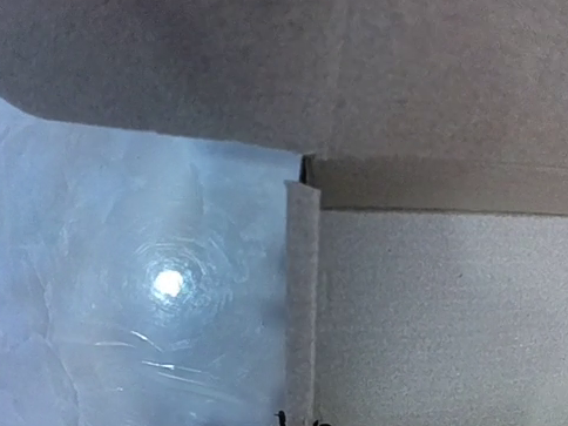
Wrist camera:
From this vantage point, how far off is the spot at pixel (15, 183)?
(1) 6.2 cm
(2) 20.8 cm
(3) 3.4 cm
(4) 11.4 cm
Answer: 4
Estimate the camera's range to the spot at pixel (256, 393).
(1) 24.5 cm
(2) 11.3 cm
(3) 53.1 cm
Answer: 2
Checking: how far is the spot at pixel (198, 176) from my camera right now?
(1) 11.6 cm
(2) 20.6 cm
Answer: 1
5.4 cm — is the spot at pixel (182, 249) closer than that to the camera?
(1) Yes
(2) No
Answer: 2
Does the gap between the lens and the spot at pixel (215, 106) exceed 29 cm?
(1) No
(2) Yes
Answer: 1
